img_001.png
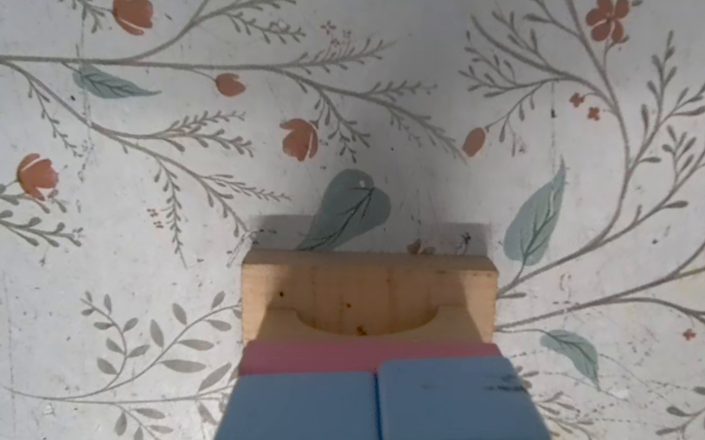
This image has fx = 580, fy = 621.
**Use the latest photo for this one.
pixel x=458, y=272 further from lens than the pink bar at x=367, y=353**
yes

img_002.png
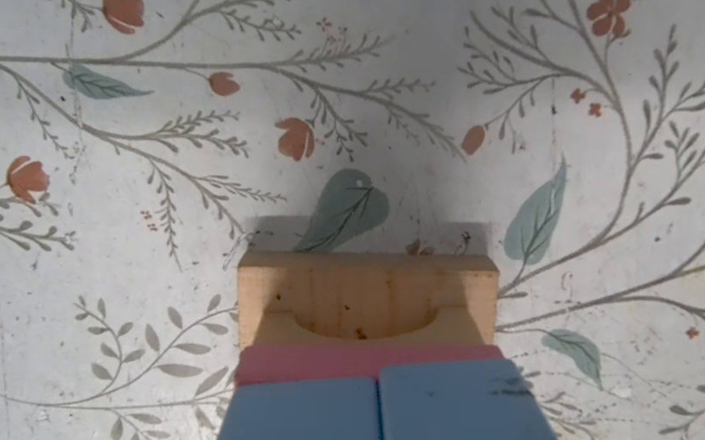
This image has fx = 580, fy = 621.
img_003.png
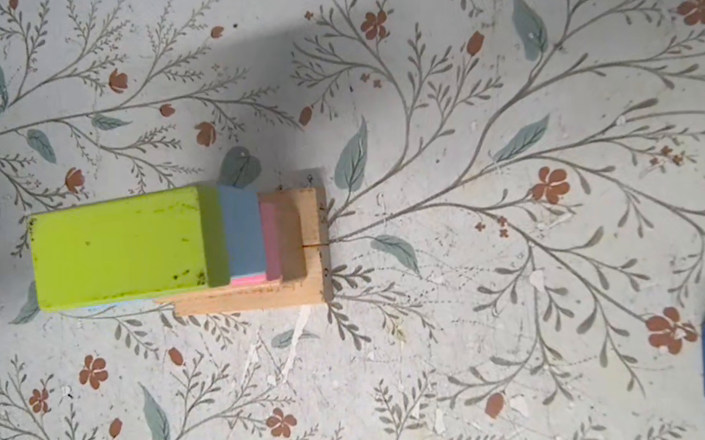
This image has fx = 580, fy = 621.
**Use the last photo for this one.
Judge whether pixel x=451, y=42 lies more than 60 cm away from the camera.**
no

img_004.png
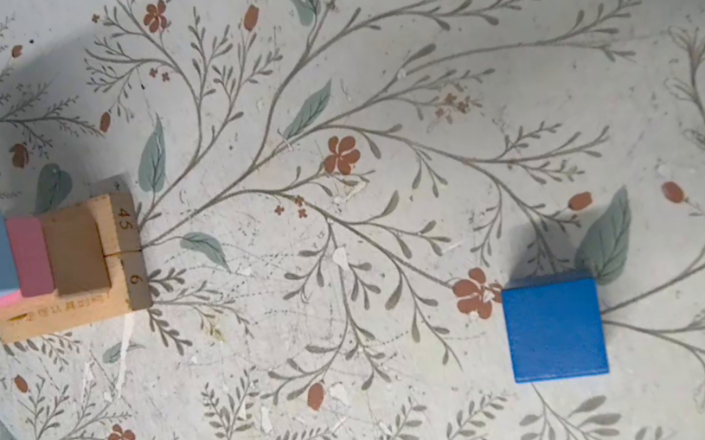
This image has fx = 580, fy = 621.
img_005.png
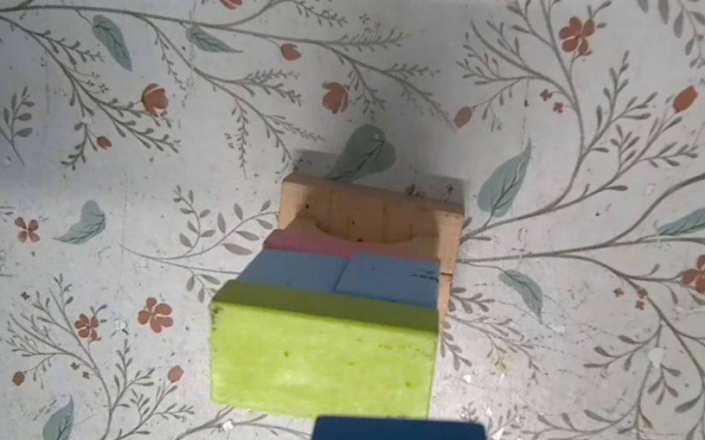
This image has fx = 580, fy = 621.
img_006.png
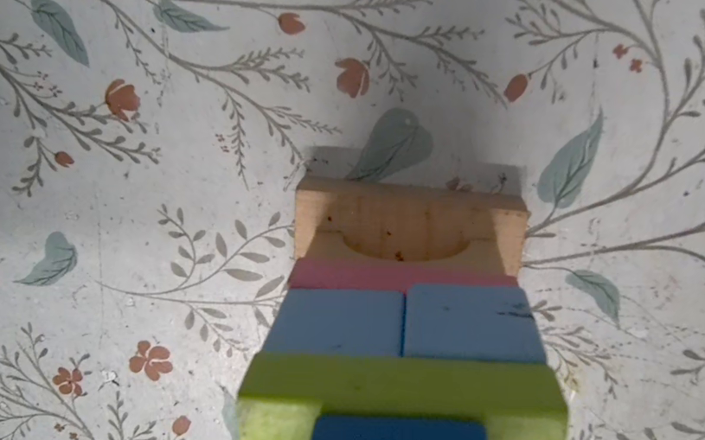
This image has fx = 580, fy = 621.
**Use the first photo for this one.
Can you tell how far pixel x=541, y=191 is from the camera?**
about 17.8 cm

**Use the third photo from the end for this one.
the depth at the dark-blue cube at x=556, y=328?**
about 18.1 cm

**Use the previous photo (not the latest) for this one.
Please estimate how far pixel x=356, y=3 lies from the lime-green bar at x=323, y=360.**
about 13.8 cm

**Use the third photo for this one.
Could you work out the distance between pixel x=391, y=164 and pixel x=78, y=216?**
about 13.3 cm

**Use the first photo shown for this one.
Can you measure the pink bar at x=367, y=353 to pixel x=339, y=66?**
about 8.1 cm

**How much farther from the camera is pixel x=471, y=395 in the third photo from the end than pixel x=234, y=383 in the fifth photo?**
6.1 cm

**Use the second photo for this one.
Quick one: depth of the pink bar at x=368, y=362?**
about 12.8 cm

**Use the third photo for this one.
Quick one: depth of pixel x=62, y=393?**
about 31.5 cm

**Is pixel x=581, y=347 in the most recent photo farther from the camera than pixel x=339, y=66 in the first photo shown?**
yes

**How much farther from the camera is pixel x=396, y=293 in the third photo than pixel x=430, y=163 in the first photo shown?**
9.0 cm

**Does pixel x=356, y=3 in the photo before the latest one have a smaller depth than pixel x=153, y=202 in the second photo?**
no

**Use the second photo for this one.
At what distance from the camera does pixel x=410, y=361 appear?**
about 12.6 cm

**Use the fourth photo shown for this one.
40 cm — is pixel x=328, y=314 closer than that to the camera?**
yes

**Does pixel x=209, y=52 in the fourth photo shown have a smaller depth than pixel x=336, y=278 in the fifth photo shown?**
no

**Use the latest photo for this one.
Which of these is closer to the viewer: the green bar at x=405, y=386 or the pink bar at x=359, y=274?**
the green bar

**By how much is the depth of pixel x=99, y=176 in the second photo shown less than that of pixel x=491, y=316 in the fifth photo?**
7.7 cm

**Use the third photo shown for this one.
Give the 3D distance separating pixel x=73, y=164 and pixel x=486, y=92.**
about 21.5 cm

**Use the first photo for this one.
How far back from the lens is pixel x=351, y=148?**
about 17.7 cm

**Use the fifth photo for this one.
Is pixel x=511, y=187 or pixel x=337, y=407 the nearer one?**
pixel x=337, y=407

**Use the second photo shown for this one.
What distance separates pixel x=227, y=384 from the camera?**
about 18.8 cm

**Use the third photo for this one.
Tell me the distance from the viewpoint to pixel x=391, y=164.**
about 27.0 cm

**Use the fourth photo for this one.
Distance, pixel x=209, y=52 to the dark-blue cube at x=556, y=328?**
about 18.0 cm

